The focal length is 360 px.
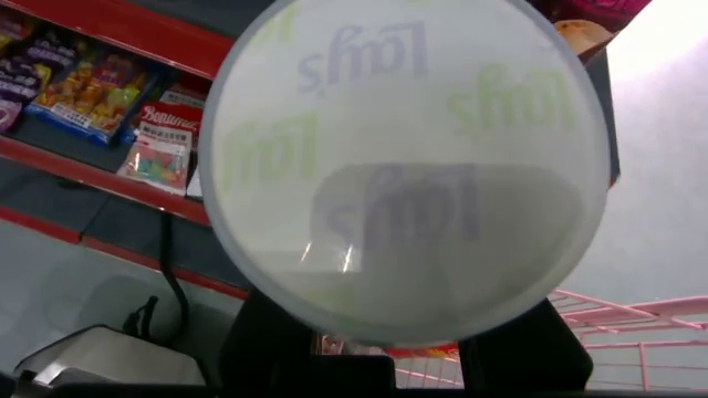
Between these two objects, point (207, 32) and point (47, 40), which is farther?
point (47, 40)

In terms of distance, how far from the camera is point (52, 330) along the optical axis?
3.194 feet

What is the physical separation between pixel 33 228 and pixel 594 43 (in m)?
1.323

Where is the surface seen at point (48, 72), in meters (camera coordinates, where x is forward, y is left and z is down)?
(0.708, 0.586, -0.258)

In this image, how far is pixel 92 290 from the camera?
1016mm

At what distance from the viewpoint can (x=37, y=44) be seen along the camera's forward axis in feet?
2.416

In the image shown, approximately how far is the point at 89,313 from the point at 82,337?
21.1 cm

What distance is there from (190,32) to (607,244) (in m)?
1.723

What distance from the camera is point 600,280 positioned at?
1.443 meters

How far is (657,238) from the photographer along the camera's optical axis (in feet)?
4.942

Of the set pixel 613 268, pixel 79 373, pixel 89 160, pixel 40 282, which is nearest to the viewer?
pixel 89 160

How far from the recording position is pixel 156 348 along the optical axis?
0.833 meters

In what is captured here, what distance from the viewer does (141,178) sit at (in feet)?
2.163

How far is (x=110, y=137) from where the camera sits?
2.170 ft

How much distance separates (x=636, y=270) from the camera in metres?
1.489

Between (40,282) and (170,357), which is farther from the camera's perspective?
(40,282)

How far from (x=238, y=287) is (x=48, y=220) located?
0.556 meters

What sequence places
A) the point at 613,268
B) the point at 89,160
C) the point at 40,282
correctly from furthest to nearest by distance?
the point at 613,268 → the point at 40,282 → the point at 89,160

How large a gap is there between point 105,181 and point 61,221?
48.8 centimetres

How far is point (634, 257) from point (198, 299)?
1.701m

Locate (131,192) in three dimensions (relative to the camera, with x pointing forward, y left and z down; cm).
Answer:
(67.7, 40.6, -2.0)

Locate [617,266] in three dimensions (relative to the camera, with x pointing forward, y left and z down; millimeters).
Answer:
(1478, -1114, 261)
